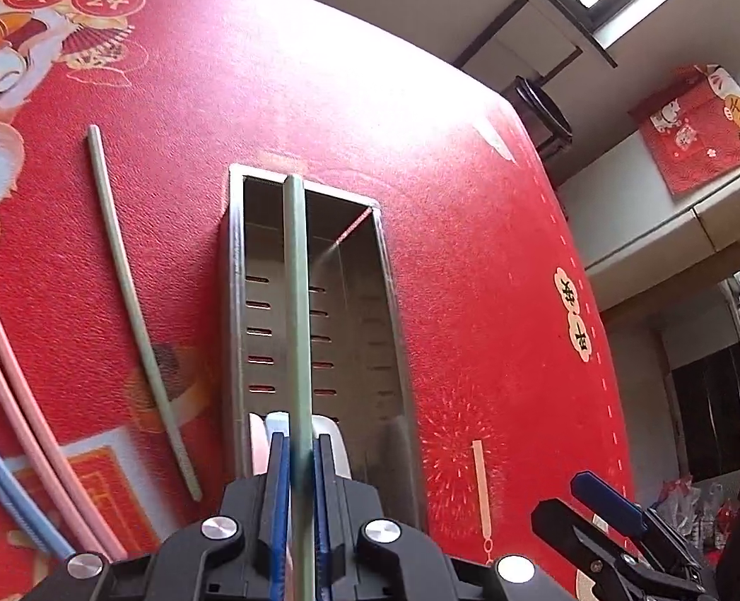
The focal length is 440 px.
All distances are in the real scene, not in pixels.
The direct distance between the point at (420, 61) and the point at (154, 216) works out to 17.9 in.
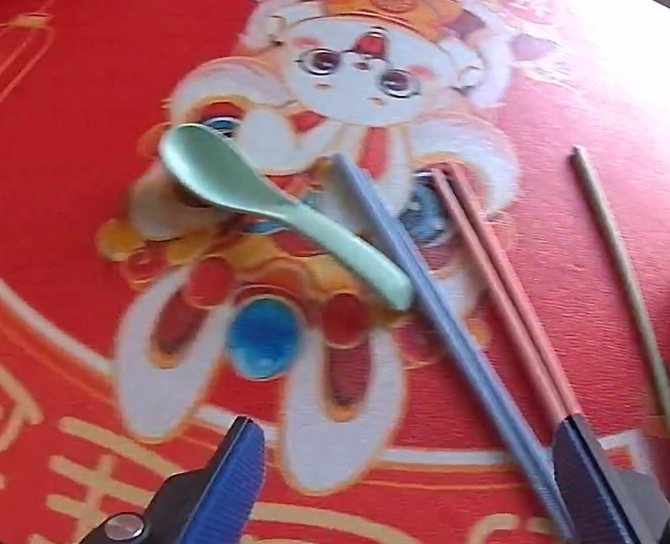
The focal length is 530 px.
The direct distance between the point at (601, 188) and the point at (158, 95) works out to 11.1 in.
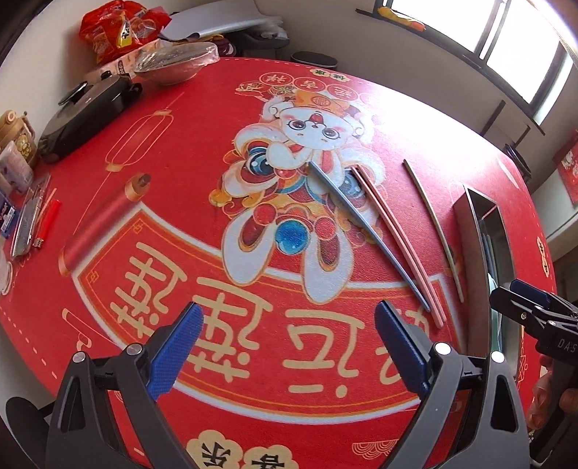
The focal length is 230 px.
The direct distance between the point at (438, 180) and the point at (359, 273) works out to 9.3 in.
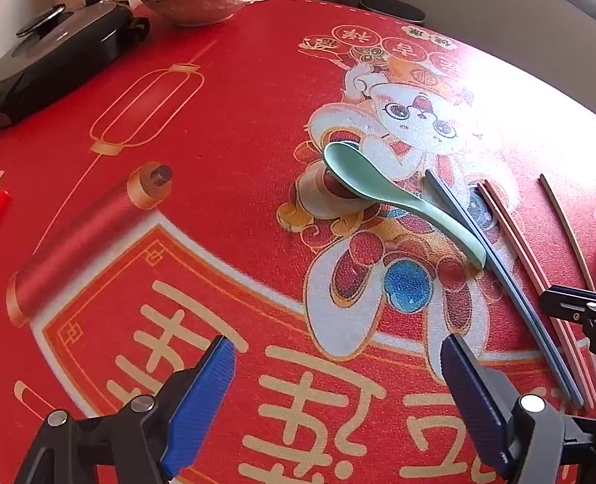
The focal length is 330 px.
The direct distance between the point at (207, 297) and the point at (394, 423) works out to 5.3 in.
